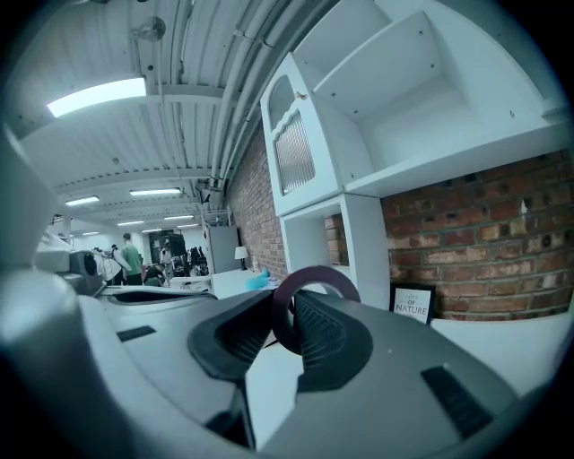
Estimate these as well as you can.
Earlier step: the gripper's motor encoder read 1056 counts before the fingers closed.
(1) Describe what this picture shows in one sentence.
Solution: A gripper with black ridged fingers holds a dark purplish ring in front of a white cabinet and a brick wall, with people in the background of a large room with ceiling lights.
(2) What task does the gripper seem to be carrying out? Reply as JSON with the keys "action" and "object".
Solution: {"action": "holding or moving", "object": "dark purplish ring"}
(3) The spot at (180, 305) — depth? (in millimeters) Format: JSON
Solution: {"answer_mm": 76}
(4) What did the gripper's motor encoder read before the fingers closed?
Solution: The motor encoder read 1056 counts before the fingers closed.
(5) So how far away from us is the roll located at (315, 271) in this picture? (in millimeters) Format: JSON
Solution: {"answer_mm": 102}
